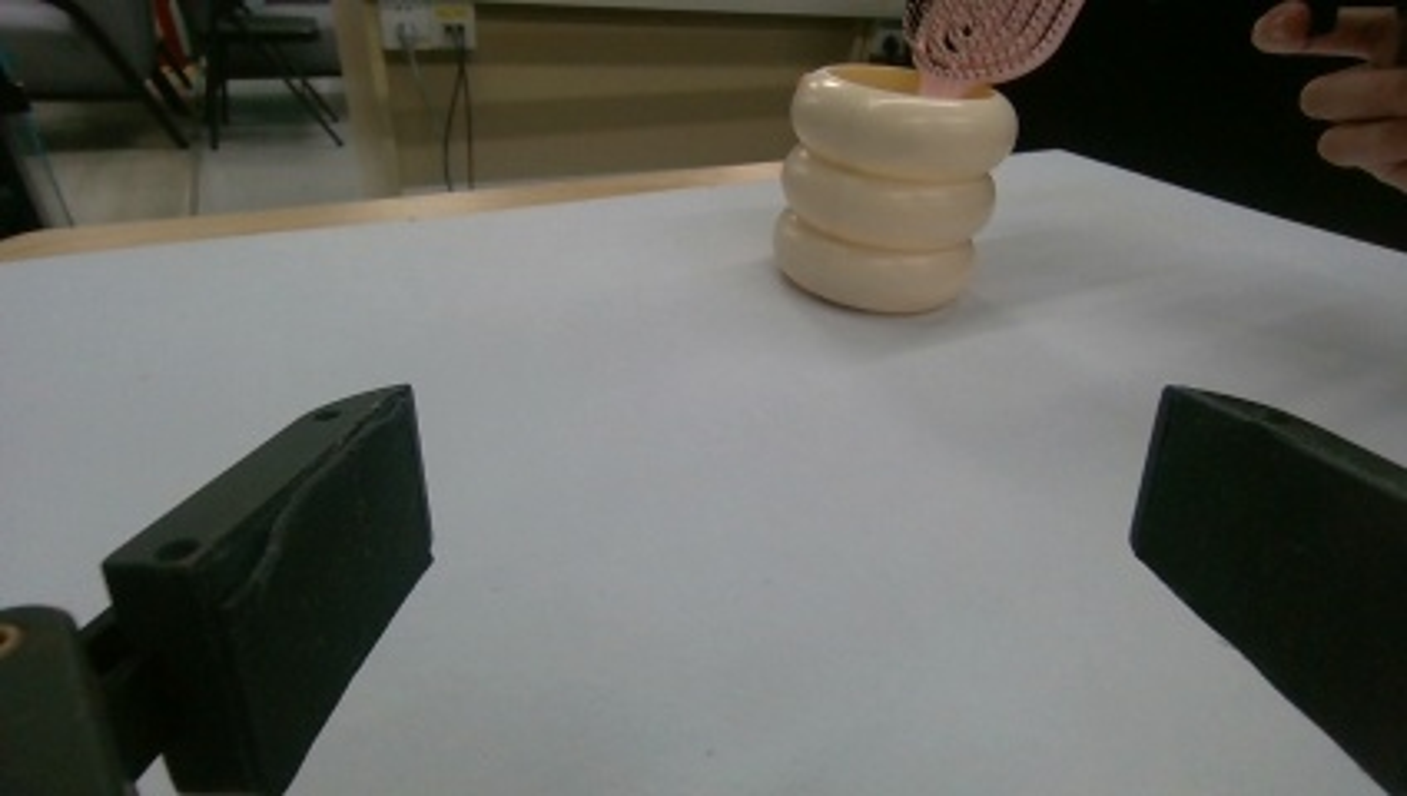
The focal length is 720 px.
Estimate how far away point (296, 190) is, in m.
2.378
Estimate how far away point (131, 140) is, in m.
2.735
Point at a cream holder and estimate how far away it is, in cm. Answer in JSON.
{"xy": [887, 174], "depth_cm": 31.2}
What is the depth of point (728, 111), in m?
1.685
